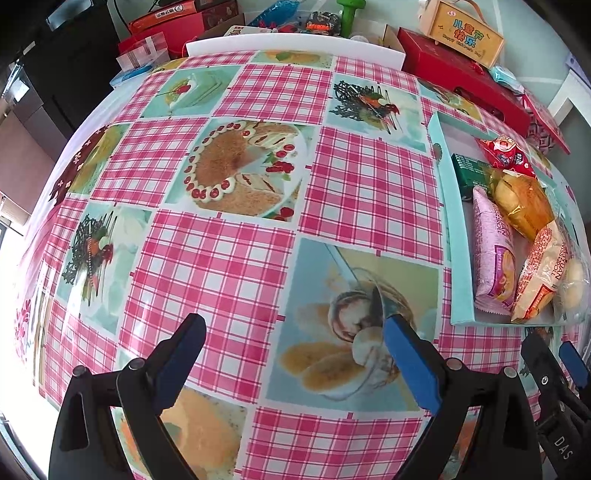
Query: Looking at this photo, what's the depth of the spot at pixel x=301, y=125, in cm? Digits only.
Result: 21.2
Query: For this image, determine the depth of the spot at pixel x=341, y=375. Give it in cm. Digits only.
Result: 12.9
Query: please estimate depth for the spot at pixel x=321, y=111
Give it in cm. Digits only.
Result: 22.3
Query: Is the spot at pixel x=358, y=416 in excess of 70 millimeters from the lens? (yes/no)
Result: yes
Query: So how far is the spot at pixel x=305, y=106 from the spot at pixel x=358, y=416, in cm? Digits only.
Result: 29.1
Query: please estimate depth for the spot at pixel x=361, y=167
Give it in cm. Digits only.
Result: 19.4
